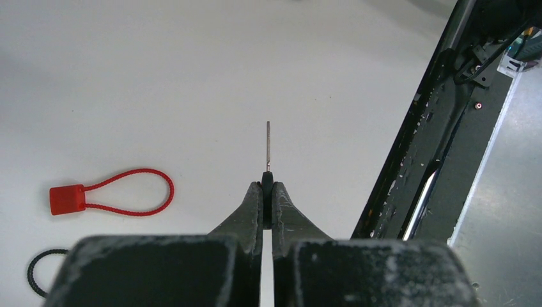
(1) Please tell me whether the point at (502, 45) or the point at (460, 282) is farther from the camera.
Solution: The point at (502, 45)
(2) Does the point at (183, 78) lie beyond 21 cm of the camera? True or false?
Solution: True
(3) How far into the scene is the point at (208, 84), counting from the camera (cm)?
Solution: 37.3 cm
